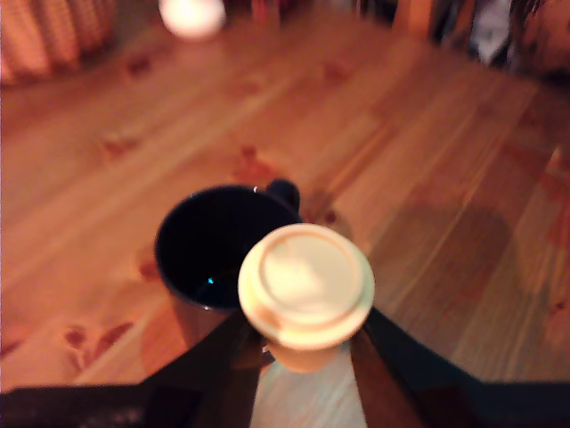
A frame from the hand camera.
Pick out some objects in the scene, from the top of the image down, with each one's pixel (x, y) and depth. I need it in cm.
1. wicker basket: [40, 38], 40.9 cm
2. dark blue mug: [201, 246], 26.4 cm
3. white round object: [305, 287], 10.3 cm

